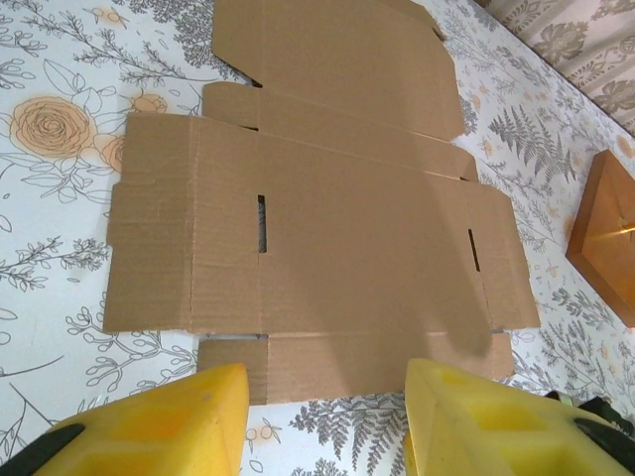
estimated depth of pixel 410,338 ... 273 millimetres
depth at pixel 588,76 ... 571 millimetres
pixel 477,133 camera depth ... 414 millimetres
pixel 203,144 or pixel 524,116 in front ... Pixel 203,144
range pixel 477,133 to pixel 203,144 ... 302 millimetres
